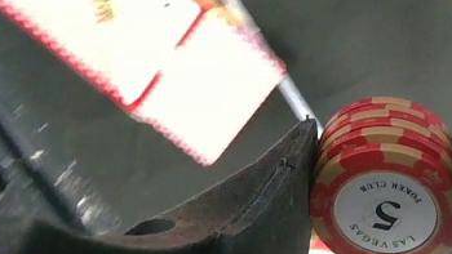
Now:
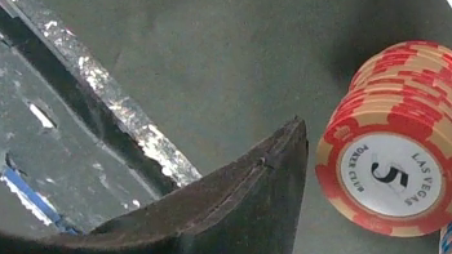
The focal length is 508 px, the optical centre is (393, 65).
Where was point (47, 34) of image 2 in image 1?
[56, 183]
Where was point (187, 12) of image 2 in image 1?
[174, 175]
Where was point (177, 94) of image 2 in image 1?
hidden
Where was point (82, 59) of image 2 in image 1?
[83, 199]
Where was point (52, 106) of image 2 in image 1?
hidden
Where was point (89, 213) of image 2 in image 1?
out of view
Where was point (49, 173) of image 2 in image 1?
out of view
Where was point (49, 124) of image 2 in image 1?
hidden
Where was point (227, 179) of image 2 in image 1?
on the gripper
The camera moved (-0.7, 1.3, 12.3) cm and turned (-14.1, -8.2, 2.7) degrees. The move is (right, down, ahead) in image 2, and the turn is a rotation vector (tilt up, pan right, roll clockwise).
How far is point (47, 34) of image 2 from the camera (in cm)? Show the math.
In image 1: (56, 183)
Lens distortion: too large to triangulate
Depth by eye ≈ 21.4 cm
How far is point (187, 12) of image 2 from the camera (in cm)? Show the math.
In image 1: (174, 175)
Lens distortion: small
With the camera's turn undone = (174, 175) rotated by (14.1, 8.2, -2.7) degrees = (262, 54)
Shift in x = 262 − 187 = 75 px
Pixels from centre = 262 − 393 = -131 px
Depth = (focal length × move right − pixels from centre × move ahead) / shift = (508 × (-0.7) − (-131) × 12.3) / 75 = (-355.6 − (-1611.3)) / 75 = 1255.7 / 75 = 16.7 cm
